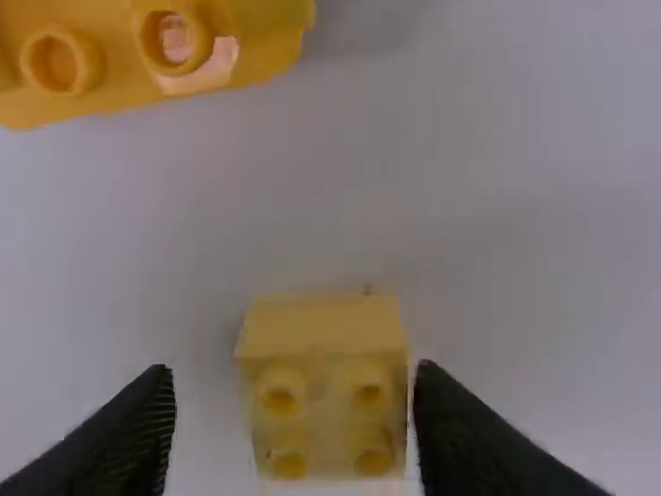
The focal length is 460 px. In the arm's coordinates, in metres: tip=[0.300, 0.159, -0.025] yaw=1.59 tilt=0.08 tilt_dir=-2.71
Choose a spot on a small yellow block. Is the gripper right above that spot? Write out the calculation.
Small yellow block: pixel (324, 340)
Spot straight below the gripper: (292, 389)
Gap right in the picture ~ 0.006 m
Gap up in the picture ~ 0.015 m
Picture right, in the arm's axes = (cos(yaw), sin(yaw)) = (cos(1.59), sin(1.59)) = (-0.019, 1.000)
Picture up, in the arm's axes = (-sin(yaw), cos(yaw)) = (-1.000, -0.019)
Move = gap right * picture right + gap up * picture up = 0.006 * (-0.019, 1.000) + 0.015 * (-1.000, -0.019) = (-0.015, 0.006) m
Target = tip + move = (0.300, 0.159) + (-0.015, 0.006) = (0.285, 0.165) m
Distance to move = sqrt((-0.015)**2 + 0.006**2) = 0.016 m
Lined up (within 0.02 m)? 0.016 < 0.02, so yes
